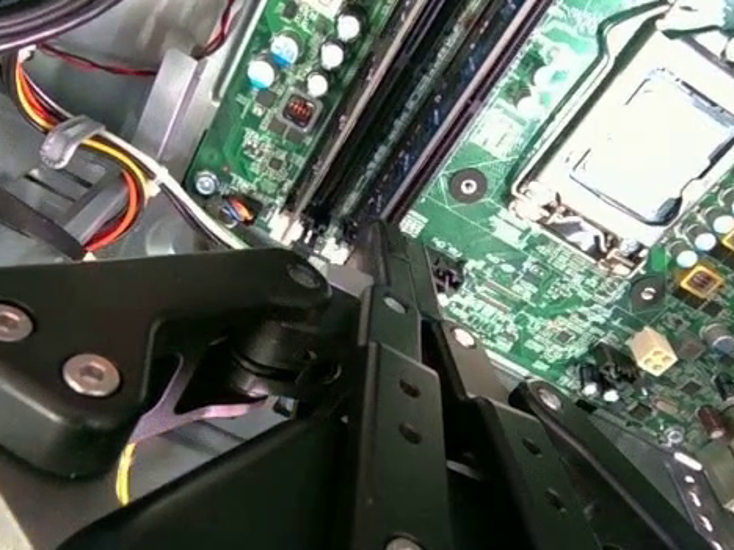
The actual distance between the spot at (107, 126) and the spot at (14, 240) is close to 8.0cm.
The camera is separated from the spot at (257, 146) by 19.8cm.
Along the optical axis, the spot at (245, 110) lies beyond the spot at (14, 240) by 4.9cm.
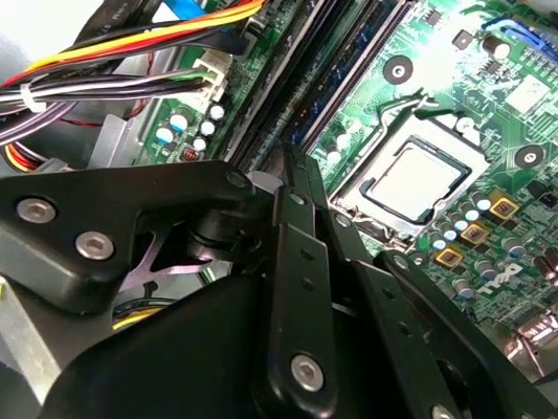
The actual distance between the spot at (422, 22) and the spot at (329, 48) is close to 3.7cm.
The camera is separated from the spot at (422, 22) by 16.0cm.
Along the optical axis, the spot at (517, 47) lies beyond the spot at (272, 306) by 8.8cm.
